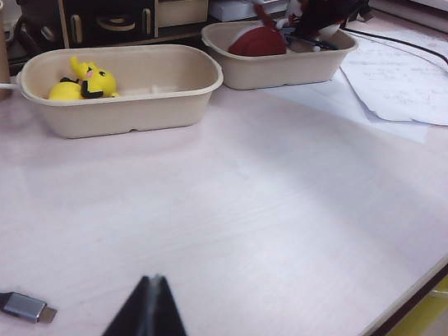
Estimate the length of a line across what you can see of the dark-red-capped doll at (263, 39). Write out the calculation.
True size ≈ 5.0 cm
Edges: (248, 30), (285, 51)
Apparent size = √((285 - 248)² + (51 - 30)²) = 43 px
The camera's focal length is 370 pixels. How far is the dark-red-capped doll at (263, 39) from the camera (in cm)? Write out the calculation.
Distance from the camera = focal length · true size / apparent size = 370 · 5.0 / 43 = 43.0 cm
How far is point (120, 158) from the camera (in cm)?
32.5
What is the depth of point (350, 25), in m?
0.649
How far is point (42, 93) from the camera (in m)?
0.354
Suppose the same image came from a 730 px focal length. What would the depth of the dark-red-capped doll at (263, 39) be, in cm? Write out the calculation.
Distance from the camera = focal length · true size / apparent size = 730 · 5.0 / 43 = 84.9 cm
